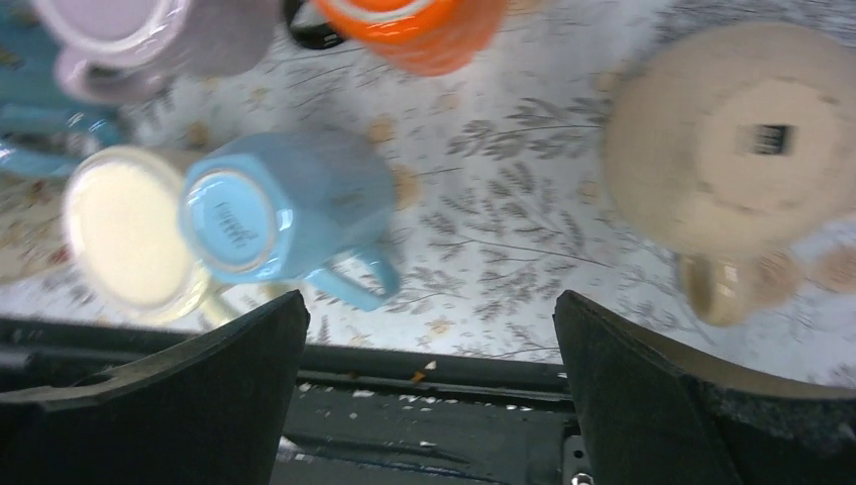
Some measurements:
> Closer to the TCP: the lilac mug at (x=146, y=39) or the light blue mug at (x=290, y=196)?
the light blue mug
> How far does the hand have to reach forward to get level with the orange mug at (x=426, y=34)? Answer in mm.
110 mm
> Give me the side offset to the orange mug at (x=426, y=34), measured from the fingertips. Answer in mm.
left 2 mm
